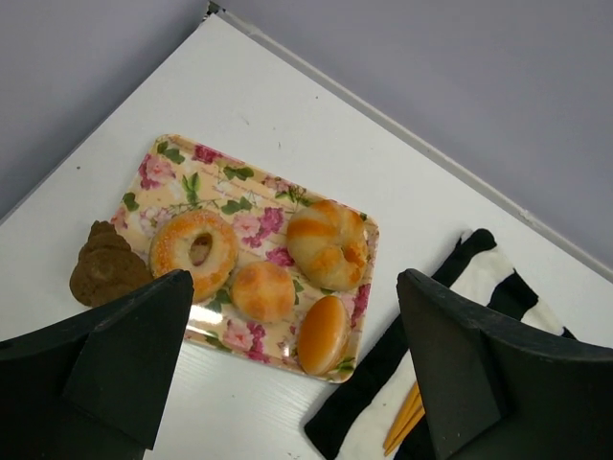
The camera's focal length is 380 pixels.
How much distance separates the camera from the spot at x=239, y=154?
About 18.4 inches

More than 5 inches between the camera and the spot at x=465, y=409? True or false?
False

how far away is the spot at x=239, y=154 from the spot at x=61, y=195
About 7.8 inches

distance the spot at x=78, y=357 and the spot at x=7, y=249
About 14.0 inches

